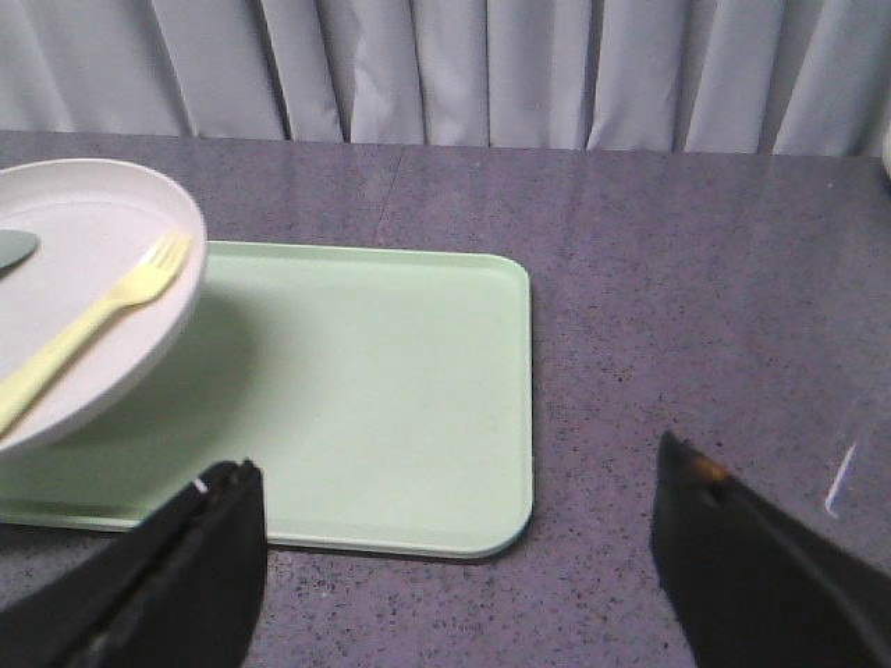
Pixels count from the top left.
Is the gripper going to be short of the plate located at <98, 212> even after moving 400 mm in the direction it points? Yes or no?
no
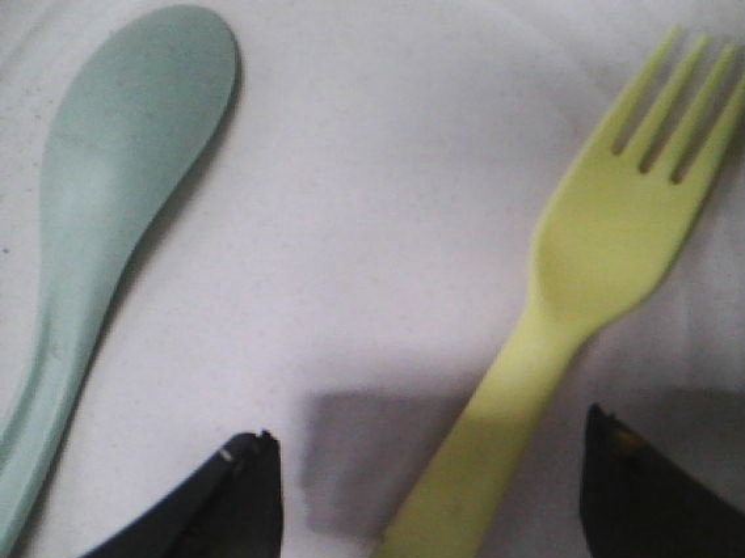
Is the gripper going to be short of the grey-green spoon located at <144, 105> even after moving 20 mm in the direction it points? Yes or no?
yes
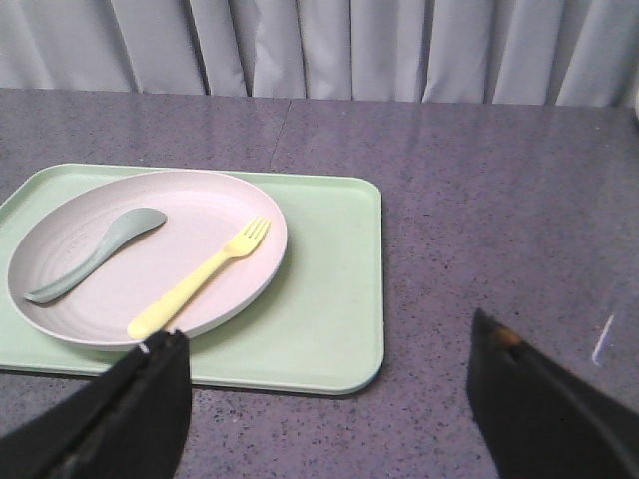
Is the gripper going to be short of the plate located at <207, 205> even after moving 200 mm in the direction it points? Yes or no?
yes
